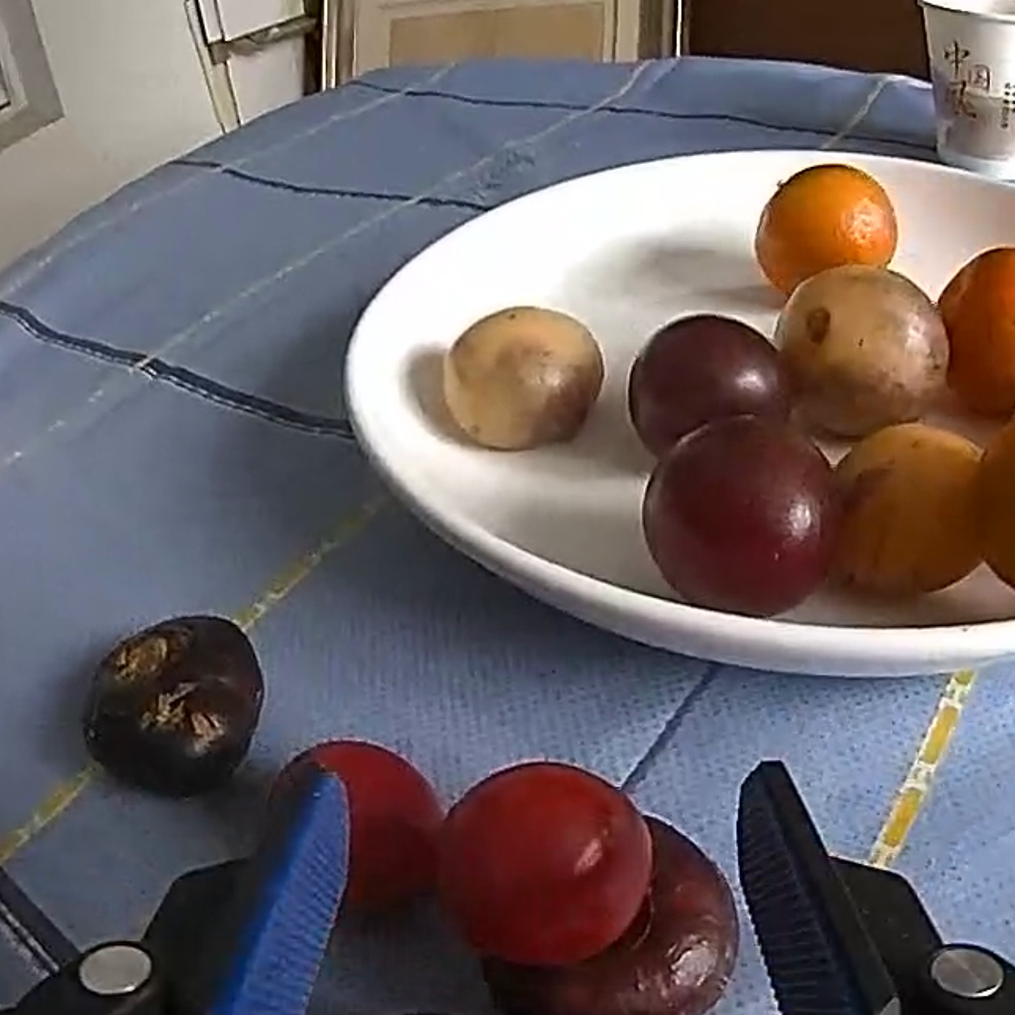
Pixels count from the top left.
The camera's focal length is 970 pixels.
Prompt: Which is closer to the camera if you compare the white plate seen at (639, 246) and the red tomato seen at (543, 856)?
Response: The red tomato

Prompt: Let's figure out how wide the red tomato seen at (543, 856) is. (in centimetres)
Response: About 2.9 cm

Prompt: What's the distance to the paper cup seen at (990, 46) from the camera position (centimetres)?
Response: About 36.6 cm

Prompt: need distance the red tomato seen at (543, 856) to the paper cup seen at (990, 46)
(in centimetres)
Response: About 41.3 cm

